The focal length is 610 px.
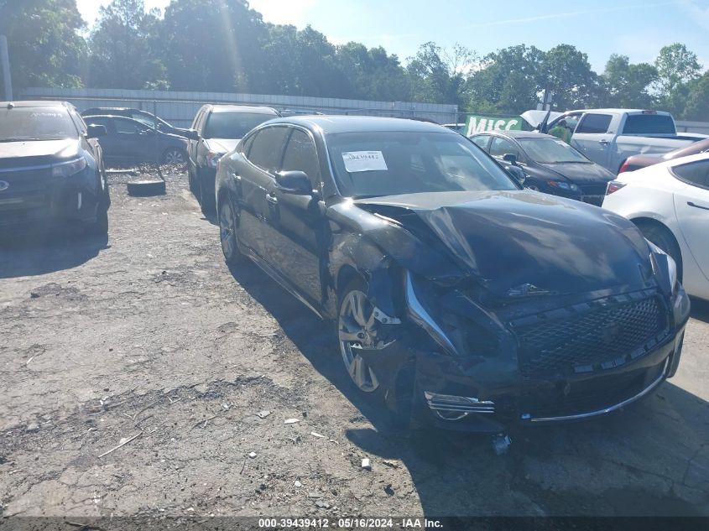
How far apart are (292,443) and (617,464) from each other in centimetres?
176

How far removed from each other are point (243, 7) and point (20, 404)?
58.7 metres

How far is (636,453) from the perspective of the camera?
11.0 ft

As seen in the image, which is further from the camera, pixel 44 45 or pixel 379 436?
pixel 44 45

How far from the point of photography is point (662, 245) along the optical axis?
5.81 m

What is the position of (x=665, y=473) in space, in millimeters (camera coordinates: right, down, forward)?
(1637, 1095, 3199)

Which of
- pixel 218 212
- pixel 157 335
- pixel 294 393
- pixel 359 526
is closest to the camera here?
pixel 359 526

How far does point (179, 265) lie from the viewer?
6.92 metres

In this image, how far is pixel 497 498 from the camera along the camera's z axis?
116 inches

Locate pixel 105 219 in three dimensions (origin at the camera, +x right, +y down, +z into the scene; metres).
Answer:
(-3.45, -0.64, 8.41)

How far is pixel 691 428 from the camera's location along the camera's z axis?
3658mm

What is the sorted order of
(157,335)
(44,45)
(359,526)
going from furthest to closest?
(44,45) → (157,335) → (359,526)

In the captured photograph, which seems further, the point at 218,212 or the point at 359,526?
the point at 218,212

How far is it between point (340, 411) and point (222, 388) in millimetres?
835

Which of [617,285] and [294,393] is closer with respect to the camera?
[617,285]

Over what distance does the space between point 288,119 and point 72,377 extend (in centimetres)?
302

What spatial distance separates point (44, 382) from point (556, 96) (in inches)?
2904

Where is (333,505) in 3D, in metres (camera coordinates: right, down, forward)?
(-0.10, 1.14, 2.88)

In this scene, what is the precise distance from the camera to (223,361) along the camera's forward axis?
14.6ft

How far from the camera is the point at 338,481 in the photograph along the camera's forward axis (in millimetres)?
3070

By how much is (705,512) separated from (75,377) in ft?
12.5

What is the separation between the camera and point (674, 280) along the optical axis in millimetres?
3814

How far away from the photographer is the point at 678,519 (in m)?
2.84
